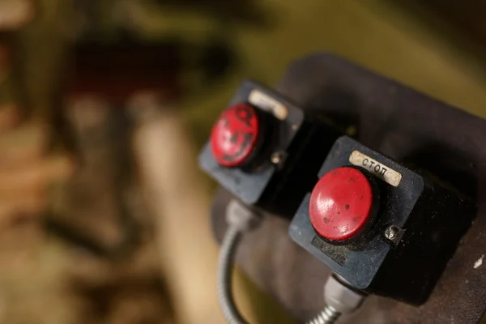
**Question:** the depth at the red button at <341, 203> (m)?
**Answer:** 0.403 m.

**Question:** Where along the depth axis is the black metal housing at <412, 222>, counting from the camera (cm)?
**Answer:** 39.5 cm.

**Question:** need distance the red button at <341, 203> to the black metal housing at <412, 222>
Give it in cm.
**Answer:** 3.8 cm.

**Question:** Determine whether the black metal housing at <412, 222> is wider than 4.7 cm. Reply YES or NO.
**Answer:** YES.

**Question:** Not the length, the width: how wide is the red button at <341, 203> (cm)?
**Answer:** 4.0 cm.

